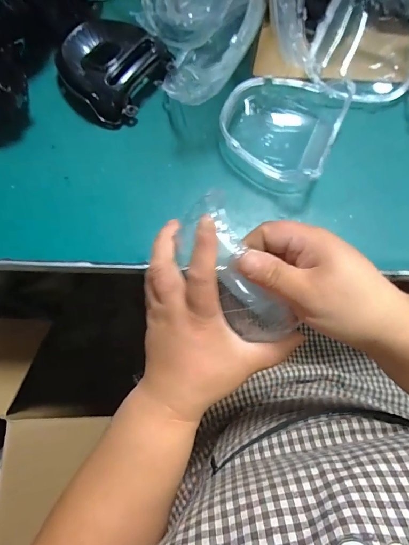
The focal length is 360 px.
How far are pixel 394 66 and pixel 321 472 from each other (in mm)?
478

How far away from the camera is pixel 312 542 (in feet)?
0.66

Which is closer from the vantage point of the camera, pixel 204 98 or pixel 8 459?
pixel 204 98

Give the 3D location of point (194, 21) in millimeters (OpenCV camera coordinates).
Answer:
(-13, -310, 441)

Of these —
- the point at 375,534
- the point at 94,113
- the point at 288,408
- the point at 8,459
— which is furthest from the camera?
the point at 8,459

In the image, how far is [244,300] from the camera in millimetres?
276

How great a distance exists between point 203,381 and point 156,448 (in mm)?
63

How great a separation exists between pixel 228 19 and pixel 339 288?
368 mm

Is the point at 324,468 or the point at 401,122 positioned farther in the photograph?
the point at 401,122

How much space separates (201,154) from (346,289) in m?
0.28

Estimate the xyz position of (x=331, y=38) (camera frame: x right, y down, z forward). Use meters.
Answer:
(0.151, -0.278, 0.425)

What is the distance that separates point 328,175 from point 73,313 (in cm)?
91.3

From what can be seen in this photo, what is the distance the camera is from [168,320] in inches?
11.60

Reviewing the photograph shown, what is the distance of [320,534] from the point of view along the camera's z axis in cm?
20.2

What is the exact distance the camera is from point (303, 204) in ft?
1.36

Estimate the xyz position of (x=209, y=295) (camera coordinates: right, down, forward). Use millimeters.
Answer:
(3, 17, 275)

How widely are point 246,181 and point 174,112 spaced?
136mm

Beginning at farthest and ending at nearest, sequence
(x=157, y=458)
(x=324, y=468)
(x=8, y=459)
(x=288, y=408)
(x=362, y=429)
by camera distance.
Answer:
(x=8, y=459) > (x=288, y=408) > (x=362, y=429) > (x=157, y=458) > (x=324, y=468)

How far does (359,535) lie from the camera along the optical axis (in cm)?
19.3

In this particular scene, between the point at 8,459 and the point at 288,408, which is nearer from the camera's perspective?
the point at 288,408

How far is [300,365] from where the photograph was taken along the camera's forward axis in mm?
532

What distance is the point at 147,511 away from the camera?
275mm

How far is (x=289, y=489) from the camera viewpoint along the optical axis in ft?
0.78
